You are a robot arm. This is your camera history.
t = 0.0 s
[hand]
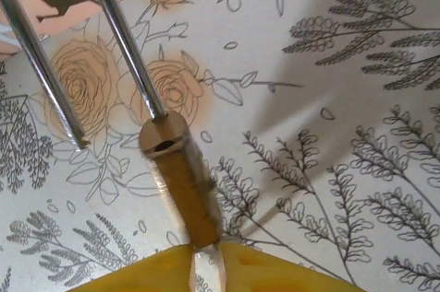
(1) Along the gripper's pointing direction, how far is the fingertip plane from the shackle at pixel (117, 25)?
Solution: Looks like 0.7 inches.
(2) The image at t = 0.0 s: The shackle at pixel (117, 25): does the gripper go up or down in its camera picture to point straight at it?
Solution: Up, toward the shackle at pixel (117, 25).
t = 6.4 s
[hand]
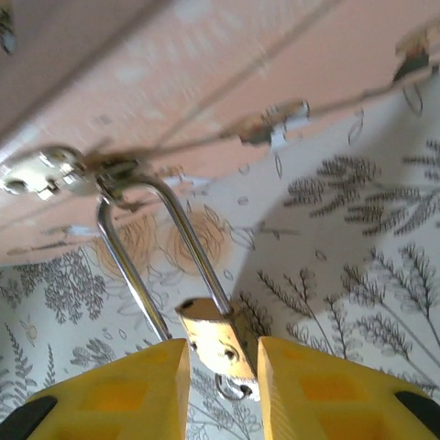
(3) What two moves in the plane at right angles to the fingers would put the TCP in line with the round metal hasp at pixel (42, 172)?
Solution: You'd go 1.7 inches to the left and 1.8 inches up.
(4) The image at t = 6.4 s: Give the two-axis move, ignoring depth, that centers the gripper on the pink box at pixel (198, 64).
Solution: About 0.2 inches to the left and 2.7 inches up.
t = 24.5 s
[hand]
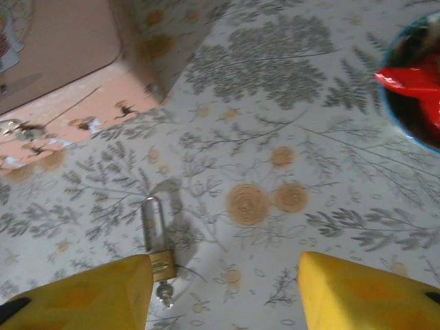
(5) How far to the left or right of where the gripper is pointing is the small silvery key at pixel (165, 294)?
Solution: About 2.0 inches to the left.
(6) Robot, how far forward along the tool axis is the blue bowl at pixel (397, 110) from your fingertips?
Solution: 4.9 inches ahead.
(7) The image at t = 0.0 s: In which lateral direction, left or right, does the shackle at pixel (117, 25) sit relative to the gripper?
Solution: For the shackle at pixel (117, 25), it's left.
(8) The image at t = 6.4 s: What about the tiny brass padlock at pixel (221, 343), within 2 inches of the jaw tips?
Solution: yep
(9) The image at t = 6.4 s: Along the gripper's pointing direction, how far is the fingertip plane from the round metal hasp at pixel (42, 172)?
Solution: About 0.4 inches, forward only.
